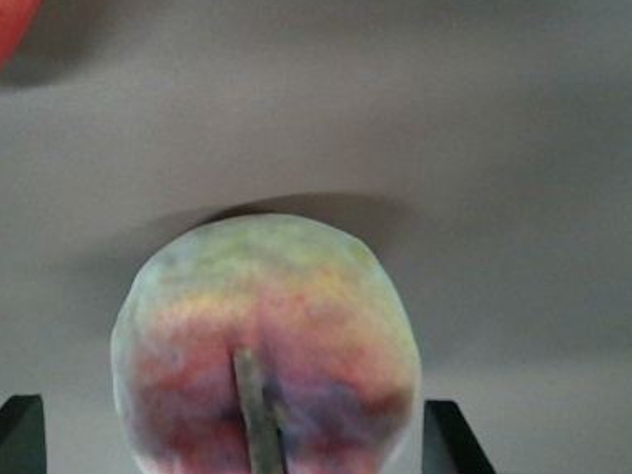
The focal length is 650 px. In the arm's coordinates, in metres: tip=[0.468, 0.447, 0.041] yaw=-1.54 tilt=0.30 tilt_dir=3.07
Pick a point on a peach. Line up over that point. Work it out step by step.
Peach: at (265, 353)
Spot straight below the gripper: (239, 414)
Offset right in the picture ~ 0.008 m
Offset up in the picture ~ 0.032 m
Picture right, in the arm's axes = (cos(yaw), sin(yaw)) = (cos(-1.54), sin(-1.54)) = (0.031, -1.000)
Picture up, in the arm's axes = (-sin(yaw), cos(yaw)) = (1.000, 0.031)
Move = offset right * picture right + offset up * picture up = 0.008 * (0.031, -1.000) + 0.032 * (1.000, 0.031) = (0.032, -0.007) m
New position = tip + move = (0.468, 0.447) + (0.032, -0.007) = (0.500, 0.440) m
Distance to move = sqrt(0.032**2 + (-0.007)**2) = 0.033 m
Lined up to begin with (within 0.02 m)? 0.033 >= 0.02, so no
